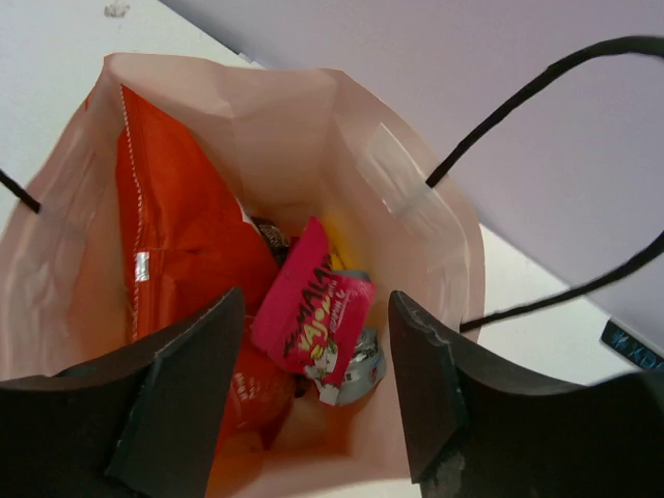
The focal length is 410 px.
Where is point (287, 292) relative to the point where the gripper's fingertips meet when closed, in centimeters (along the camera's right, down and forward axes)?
(-2.0, 0.6, 9.6)

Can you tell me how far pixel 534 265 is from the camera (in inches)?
18.97

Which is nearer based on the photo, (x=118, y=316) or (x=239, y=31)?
(x=118, y=316)

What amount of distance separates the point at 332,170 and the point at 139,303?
0.457ft

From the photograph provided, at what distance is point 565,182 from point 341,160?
0.265 metres

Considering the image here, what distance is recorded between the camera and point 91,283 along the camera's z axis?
186 millimetres

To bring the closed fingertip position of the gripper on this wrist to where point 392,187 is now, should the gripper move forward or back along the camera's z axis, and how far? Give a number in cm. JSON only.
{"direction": "forward", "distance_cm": 6.0}

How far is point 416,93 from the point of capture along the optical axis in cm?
41.4

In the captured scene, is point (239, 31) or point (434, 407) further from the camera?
point (239, 31)

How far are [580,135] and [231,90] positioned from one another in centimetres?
29.7

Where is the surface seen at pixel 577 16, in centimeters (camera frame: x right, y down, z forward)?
(17.0, -16.6, 27.9)

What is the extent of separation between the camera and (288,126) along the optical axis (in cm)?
23.4

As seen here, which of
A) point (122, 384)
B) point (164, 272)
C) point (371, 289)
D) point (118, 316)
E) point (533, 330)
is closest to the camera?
point (122, 384)

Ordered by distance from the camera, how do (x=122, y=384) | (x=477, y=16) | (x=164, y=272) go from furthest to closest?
(x=477, y=16) → (x=164, y=272) → (x=122, y=384)

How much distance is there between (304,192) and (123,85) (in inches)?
5.08

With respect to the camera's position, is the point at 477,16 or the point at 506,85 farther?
the point at 506,85

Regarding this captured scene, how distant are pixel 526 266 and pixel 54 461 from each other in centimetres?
50.1

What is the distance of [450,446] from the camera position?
0.235 ft

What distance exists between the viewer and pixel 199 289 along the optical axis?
188mm

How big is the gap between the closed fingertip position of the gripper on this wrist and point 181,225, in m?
0.080

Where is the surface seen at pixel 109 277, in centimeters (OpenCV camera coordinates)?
(-10.8, 1.1, 19.5)

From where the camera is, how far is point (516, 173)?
416 millimetres

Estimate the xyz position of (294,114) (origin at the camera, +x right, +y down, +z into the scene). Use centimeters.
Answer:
(-2.1, -7.9, 22.8)

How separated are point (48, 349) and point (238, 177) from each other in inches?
5.35

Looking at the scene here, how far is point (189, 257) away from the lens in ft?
0.611

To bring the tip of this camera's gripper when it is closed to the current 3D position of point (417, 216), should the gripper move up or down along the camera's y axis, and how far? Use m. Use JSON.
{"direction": "up", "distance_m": 0.036}

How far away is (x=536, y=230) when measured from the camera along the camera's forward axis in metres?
0.459
